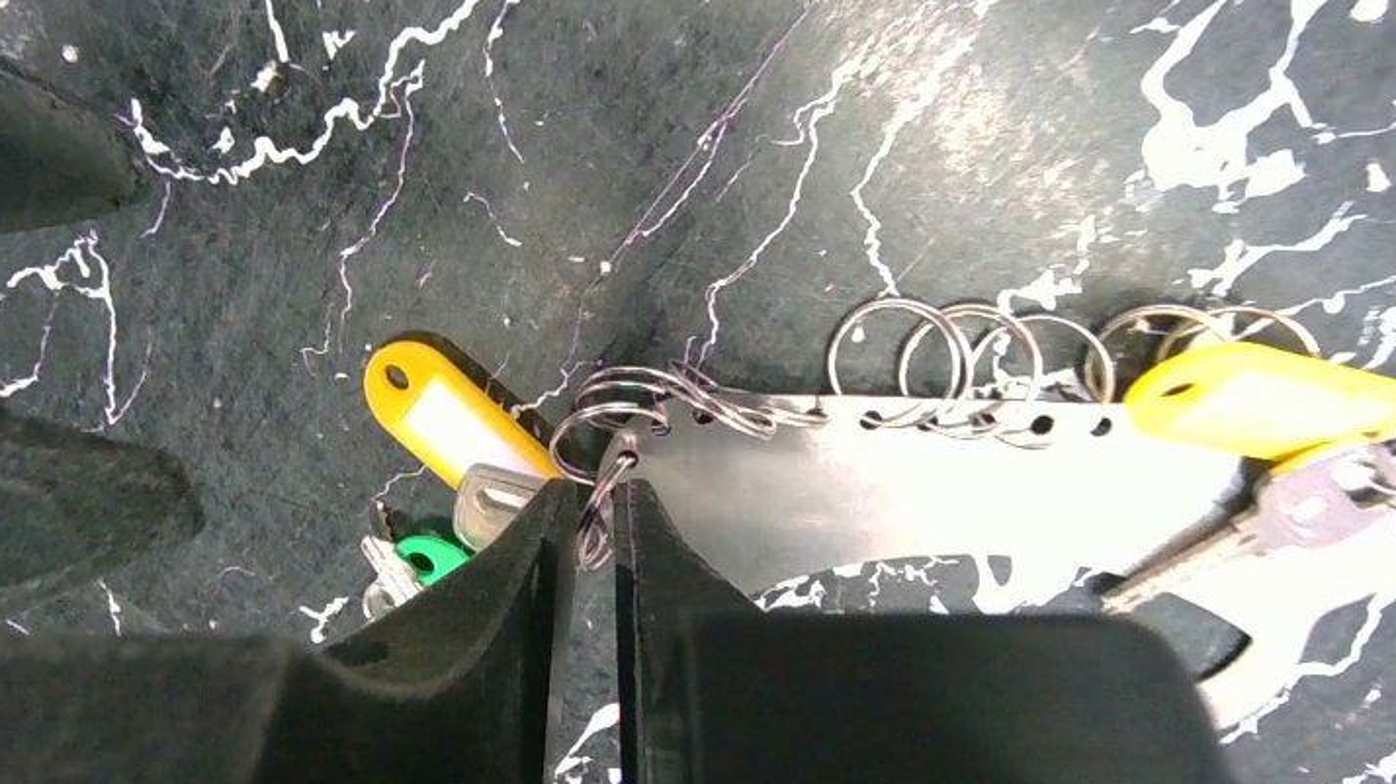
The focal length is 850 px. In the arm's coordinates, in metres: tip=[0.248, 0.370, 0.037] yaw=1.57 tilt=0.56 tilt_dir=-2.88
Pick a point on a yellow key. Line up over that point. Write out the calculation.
Yellow key: pixel (1252, 399)
Spot straight below the gripper: (608, 459)
Gap right in the image: about 0.105 m
Gap up in the image: about 0.022 m
Image right, in the arm's axes = (cos(yaw), sin(yaw)) = (cos(1.57), sin(1.57)) = (0.001, 1.000)
Image up, in the arm's axes = (-sin(yaw), cos(yaw)) = (-1.000, 0.001)
Move = gap right * image right + gap up * image up = 0.105 * (0.001, 1.000) + 0.022 * (-1.000, 0.001) = (-0.022, 0.105) m
Goal = tip + move = (0.248, 0.370) + (-0.022, 0.105) = (0.226, 0.475) m
Length of the move = sqrt((-0.022)^2 + 0.105^2) = 0.107 m
Already lined up (within 0.02 m)? 0.107 >= 0.02, so no
